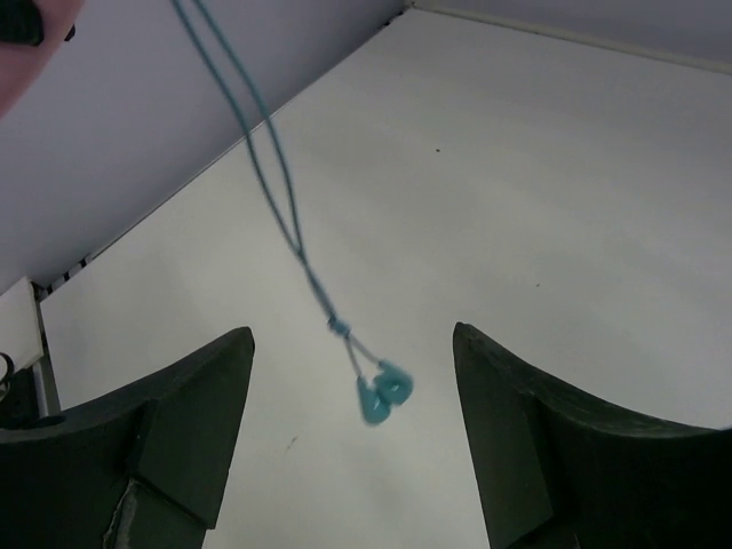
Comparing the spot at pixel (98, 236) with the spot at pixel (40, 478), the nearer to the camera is the spot at pixel (40, 478).
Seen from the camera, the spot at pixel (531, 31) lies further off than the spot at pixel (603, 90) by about 106 mm.
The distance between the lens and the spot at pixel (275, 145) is 618 mm.
